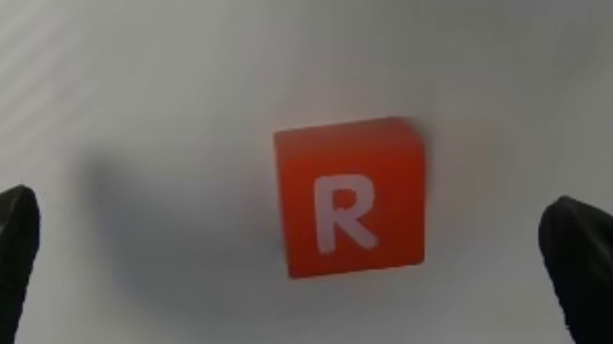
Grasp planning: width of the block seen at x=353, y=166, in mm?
30 mm

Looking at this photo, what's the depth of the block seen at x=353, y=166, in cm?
13.3 cm

